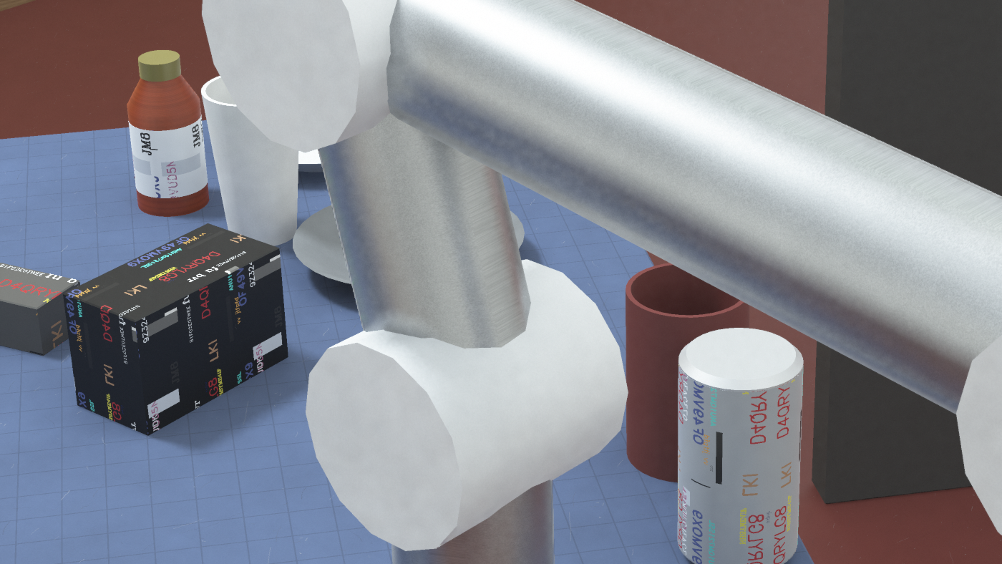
Prompt: Seen from the camera, which is farther off, the cup at column 251, row 171 or the spot at pixel column 372, row 268?
Response: cup at column 251, row 171

Prompt: Depth to the spot at pixel column 510, row 106, please. [meters]
Response: 0.90

Prompt: please estimate depth for the bottle at column 167, row 139
[meters]
Response: 1.66

Prompt: Which is farther away in this picture, the box at column 176, row 327 or the can at column 739, row 447?
Response: box

Prompt: Which is further off, the spot at pixel column 955, row 184 or the spot at pixel column 683, row 438?
Response: spot at pixel column 683, row 438

